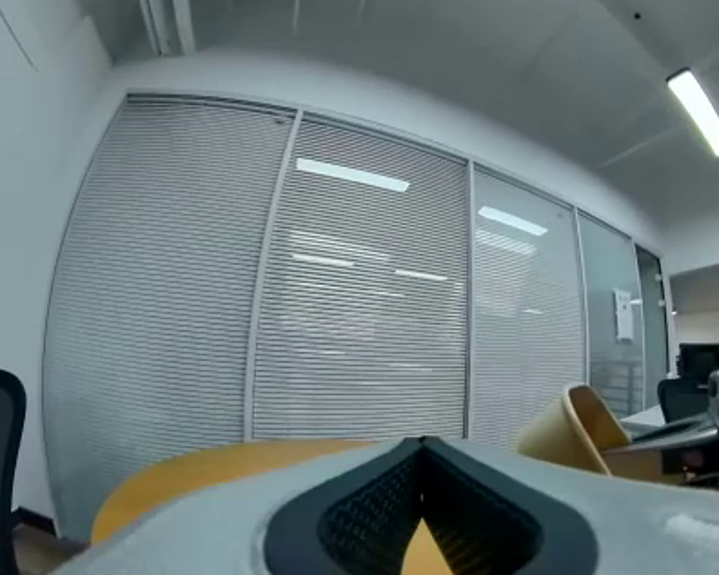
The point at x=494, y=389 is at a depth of 1.35 metres.
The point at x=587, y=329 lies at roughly 1.56 metres from the camera.
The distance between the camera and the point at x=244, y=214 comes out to 1.31 metres.
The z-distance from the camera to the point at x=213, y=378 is 1.14 metres.
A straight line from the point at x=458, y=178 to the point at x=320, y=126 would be 0.88 metres long.
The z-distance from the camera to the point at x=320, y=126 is 1.48 metres.
